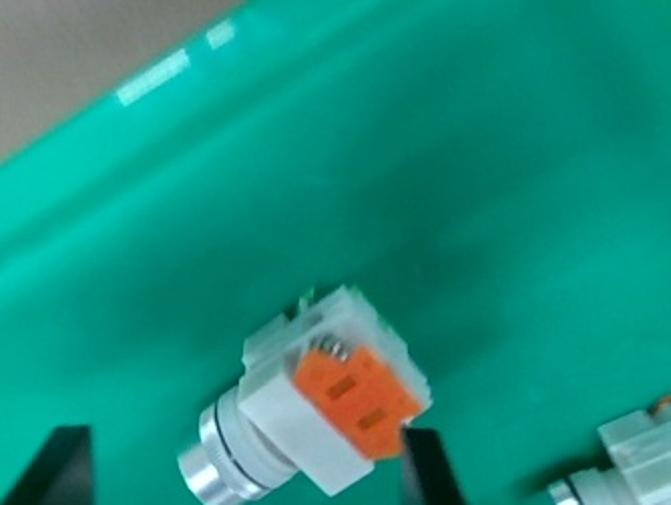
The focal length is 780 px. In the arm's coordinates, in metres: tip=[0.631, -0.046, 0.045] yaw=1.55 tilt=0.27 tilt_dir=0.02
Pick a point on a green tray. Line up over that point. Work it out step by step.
Green tray: pixel (551, 111)
Going straight down, the gripper lands at: (250, 405)
Gap right in the image ≈ 0.077 m
Gap up in the image ≈ 0.060 m
Image right, in the arm's axes = (cos(yaw), sin(yaw)) = (cos(1.55), sin(1.55)) = (0.021, 1.000)
Image up, in the arm's axes = (-sin(yaw), cos(yaw)) = (-1.000, 0.021)
Move = gap right × image right + gap up × image up = 0.077 × (0.021, 1.000) + 0.060 × (-1.000, 0.021) = (-0.058, 0.078) m
New position = tip + move = (0.631, -0.046) + (-0.058, 0.078) = (0.573, 0.032) m
Distance to move = √((-0.058)² + 0.078²) = 0.097 m
Already lined up (within 0.02 m)? 0.097 ≥ 0.02, so no
